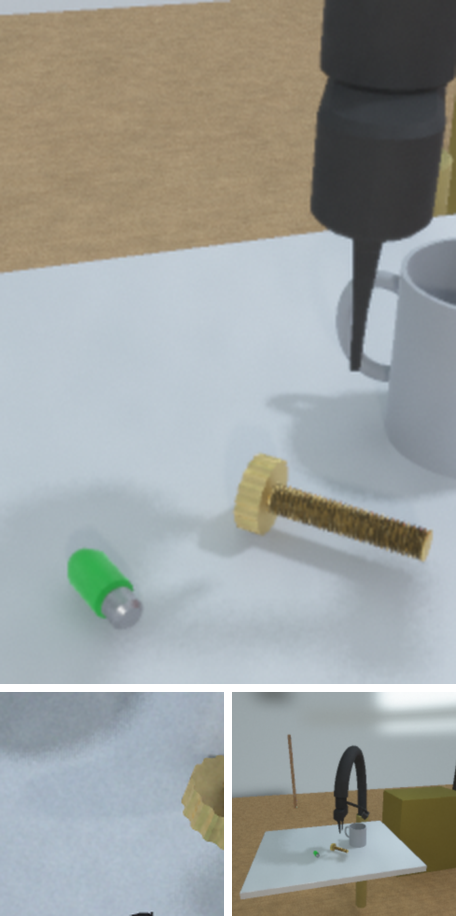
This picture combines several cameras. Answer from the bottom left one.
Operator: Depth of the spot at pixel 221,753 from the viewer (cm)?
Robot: 22.7
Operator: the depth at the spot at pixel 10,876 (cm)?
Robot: 28.7
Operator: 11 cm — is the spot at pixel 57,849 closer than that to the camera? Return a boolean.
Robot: false
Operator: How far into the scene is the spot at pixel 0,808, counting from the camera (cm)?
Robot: 25.9
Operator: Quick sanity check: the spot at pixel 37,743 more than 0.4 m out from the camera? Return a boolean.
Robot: false
